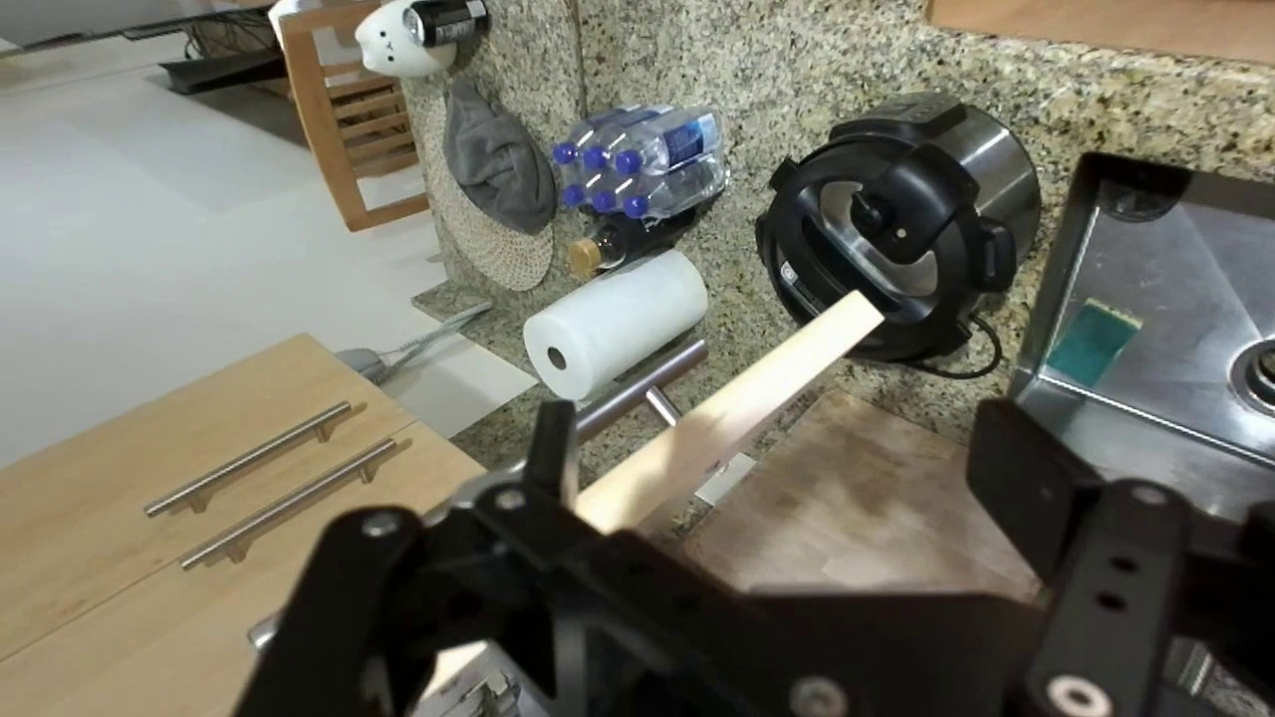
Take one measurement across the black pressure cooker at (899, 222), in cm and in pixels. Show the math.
Real size ≈ 23.2 cm
Edge pixels: (801, 160), (1005, 289)
Size in the image = √((1005 - 801)² + (289 - 160)²) = 241 px
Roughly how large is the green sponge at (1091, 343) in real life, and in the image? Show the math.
Real size ≈ 11.5 cm
Edge pixels: (1068, 377), (1115, 310)
Size in the image = √((1115 - 1068)² + (377 - 310)²) = 82 px
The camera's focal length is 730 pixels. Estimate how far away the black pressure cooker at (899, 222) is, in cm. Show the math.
Distance = focal length · real size / size in the image = 730 · 23.2 / 241 = 70.3 cm
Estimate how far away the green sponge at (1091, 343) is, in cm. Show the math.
Distance = focal length · real size / size in the image = 730 · 11.5 / 82 = 102.4 cm
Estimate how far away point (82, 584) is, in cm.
63.6
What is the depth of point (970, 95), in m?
0.81
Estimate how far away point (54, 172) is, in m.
2.50
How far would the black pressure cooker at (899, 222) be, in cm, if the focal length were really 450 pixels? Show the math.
Distance = focal length · real size / size in the image = 450 · 23.2 / 241 = 43.3 cm
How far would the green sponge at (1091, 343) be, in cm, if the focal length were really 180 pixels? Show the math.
Distance = focal length · real size / size in the image = 180 · 11.5 / 82 = 25.2 cm
